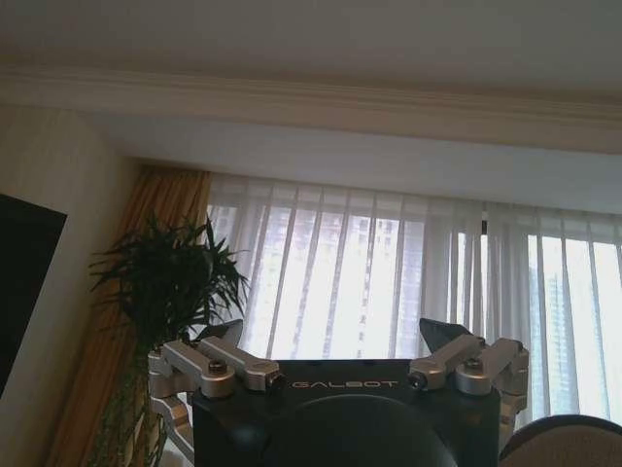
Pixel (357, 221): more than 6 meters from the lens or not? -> No
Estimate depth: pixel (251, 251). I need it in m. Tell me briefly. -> That's 2.71 meters.
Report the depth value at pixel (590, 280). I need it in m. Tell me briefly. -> I'd say 2.48 meters.
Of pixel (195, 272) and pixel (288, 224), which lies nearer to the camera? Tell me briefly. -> Pixel (195, 272) is nearer the lens.
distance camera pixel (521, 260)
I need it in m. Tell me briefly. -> It's roughly 2.57 meters from the lens.
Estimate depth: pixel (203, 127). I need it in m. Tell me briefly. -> Estimated at 2.09 meters.
